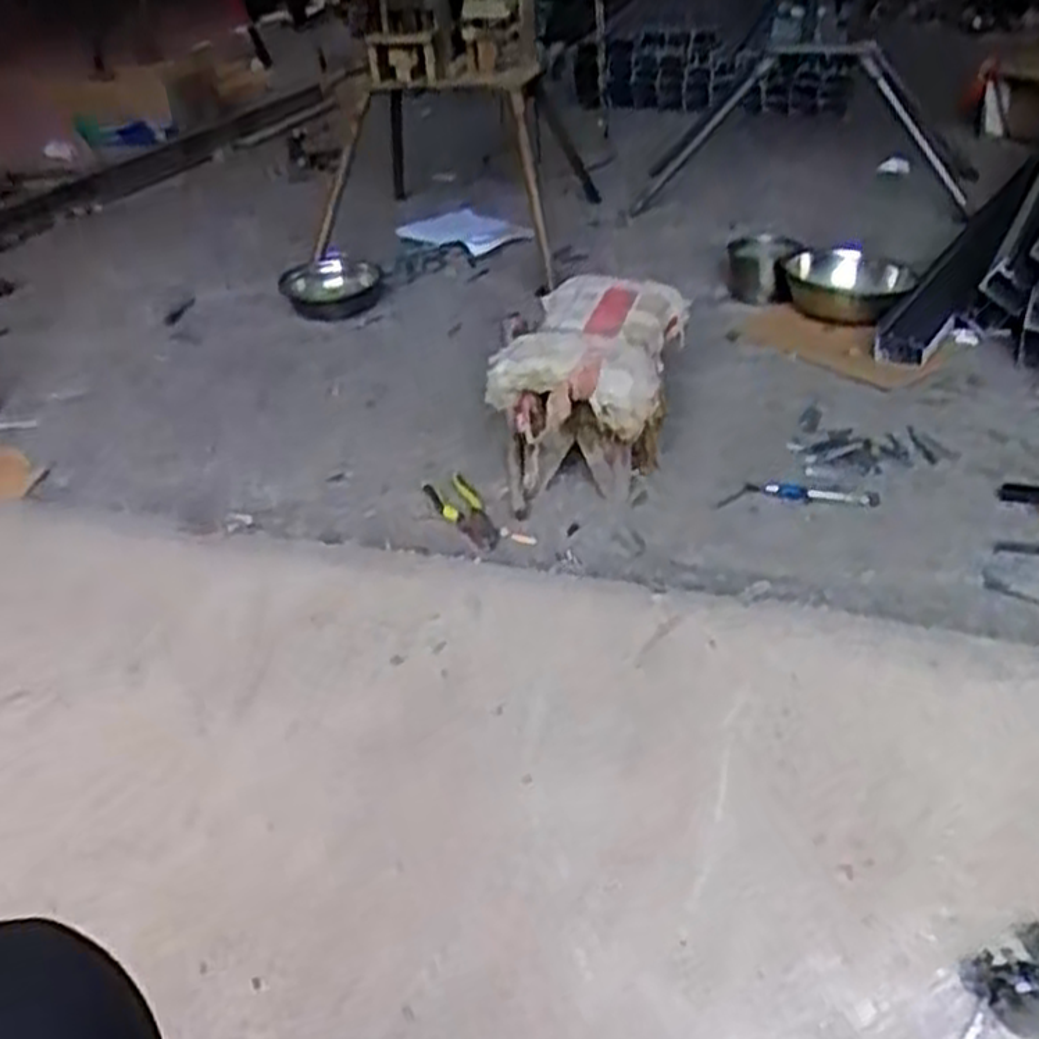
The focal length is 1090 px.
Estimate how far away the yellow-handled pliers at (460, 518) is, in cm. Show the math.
Edge pixels: (451, 478), (495, 547)
Physical size across the line of sight ≈ 10.8 cm
Size in pixels = √((495 − 451)² + (547 − 478)²) = 82 px
Distance from the camera = focal length × physical size / size in pixels = 1090 × 10.8 / 82 = 143.6 cm
